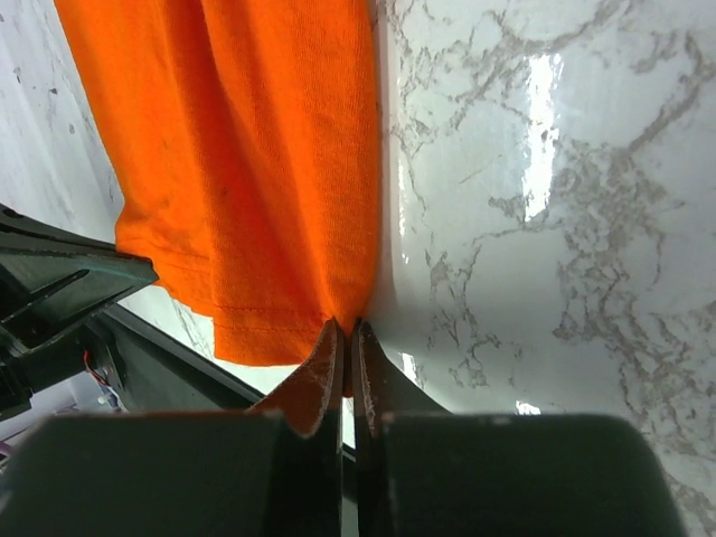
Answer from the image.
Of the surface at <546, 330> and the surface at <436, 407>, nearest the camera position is the surface at <436, 407>.
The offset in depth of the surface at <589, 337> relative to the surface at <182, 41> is -51 millimetres.
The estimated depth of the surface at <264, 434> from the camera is 33 millimetres.
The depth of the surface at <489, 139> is 97 millimetres.
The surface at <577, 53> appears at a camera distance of 80 millimetres.
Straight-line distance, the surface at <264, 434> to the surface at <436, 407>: 51 millimetres.
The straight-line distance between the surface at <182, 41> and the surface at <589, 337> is 155 millimetres.
